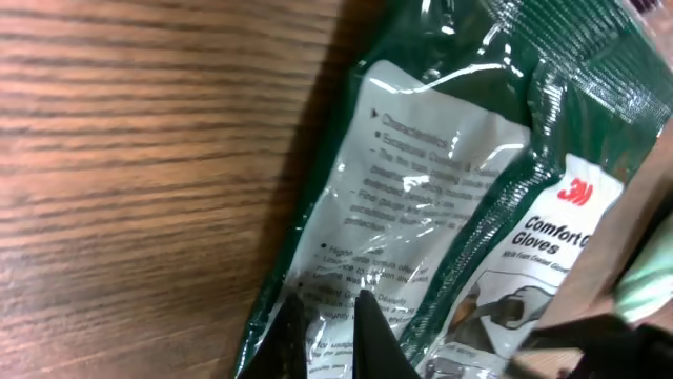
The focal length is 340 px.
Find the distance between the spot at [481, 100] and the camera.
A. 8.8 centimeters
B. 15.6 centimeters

A. 8.8 centimeters

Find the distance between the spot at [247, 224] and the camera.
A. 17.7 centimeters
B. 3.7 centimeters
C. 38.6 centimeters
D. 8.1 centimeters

D. 8.1 centimeters

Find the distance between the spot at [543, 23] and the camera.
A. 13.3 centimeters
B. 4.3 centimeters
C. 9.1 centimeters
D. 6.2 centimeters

C. 9.1 centimeters

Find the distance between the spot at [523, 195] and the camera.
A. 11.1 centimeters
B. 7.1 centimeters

A. 11.1 centimeters

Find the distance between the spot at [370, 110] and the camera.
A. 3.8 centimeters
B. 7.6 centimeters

B. 7.6 centimeters

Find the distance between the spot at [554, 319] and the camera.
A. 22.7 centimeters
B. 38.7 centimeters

A. 22.7 centimeters

